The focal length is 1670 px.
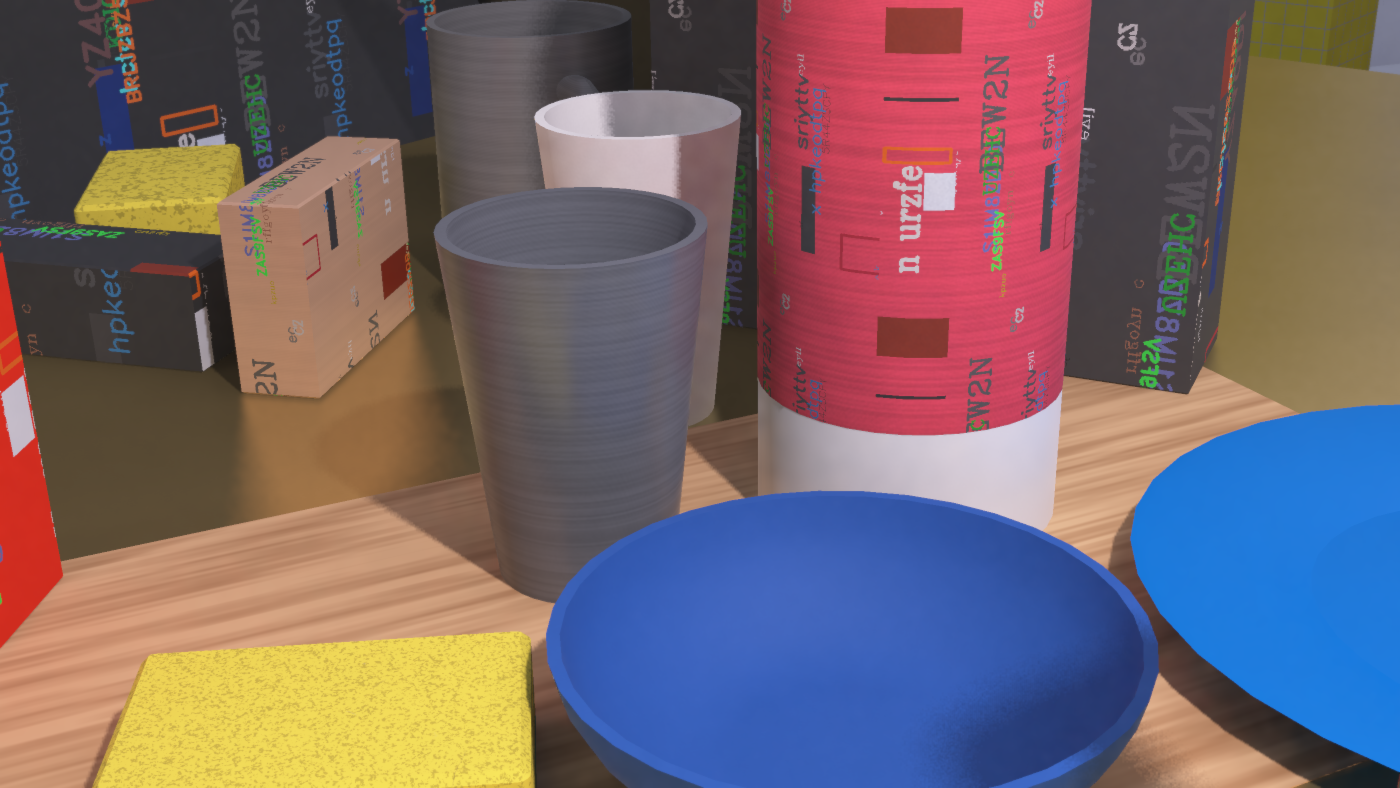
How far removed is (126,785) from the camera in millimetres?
335

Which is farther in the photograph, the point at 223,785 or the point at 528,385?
the point at 528,385

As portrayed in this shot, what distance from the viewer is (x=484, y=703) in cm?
36.0

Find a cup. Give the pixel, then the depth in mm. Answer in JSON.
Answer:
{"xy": [574, 365], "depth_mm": 411}

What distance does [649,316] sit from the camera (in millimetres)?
412

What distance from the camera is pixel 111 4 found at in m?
0.891

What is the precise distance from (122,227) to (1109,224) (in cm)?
36.7

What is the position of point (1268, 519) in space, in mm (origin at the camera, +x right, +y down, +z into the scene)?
(158, 35, 464)

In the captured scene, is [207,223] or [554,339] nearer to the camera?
[554,339]

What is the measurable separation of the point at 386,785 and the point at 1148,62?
340 mm

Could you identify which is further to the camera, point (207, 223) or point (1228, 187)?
point (207, 223)

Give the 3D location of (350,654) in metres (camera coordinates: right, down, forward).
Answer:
(-0.079, 0.059, 0.379)

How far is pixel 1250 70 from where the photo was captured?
1.032 m

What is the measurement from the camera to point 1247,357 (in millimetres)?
601

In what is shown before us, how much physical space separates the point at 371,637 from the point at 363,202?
218mm

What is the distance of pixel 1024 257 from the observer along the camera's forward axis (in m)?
0.435

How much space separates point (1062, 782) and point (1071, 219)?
0.182 metres

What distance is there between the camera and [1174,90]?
534mm
